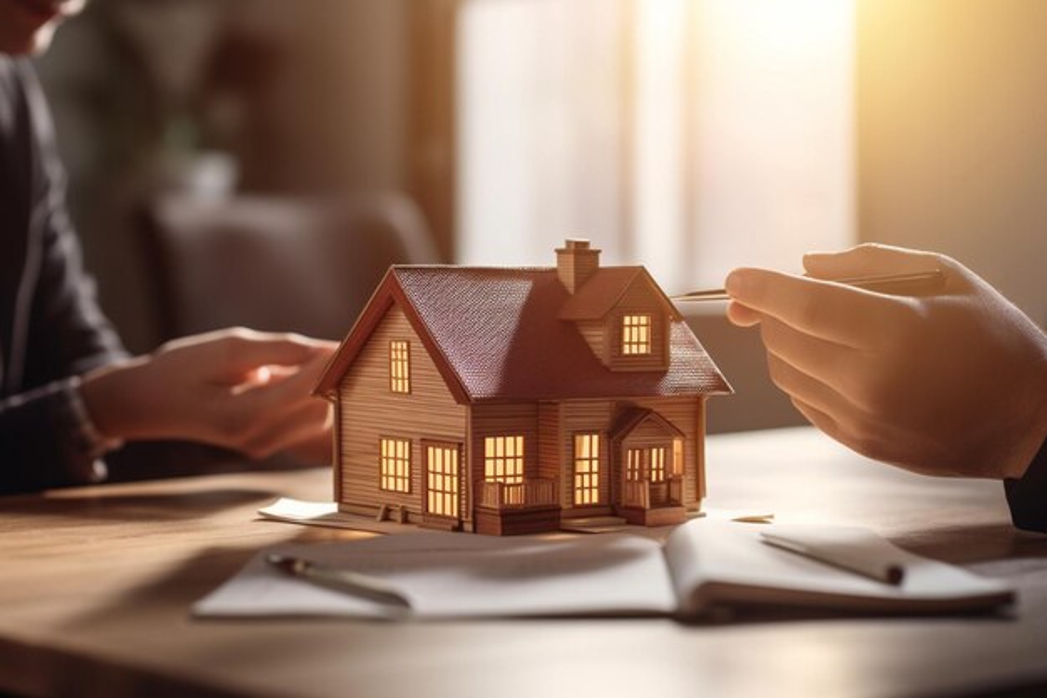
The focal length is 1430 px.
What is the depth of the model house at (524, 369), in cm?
104.6
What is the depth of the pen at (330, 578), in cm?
79.7
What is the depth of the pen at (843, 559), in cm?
83.8
